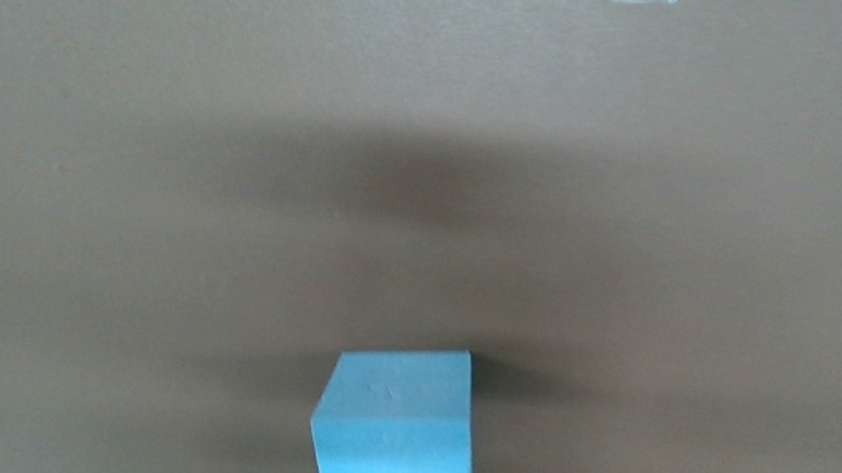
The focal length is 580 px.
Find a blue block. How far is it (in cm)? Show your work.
Position in the image: (392, 415)
Edge pixels: (314, 449), (470, 449)
Apparent size = 470 - 314 = 156 px
Physical size ~ 6.0 cm
Distance = focal length * physical size / apparent size = 580 * 6.0 / 156 = 22.3 cm
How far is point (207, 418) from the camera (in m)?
0.292
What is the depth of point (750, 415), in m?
0.285
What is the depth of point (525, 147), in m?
0.240
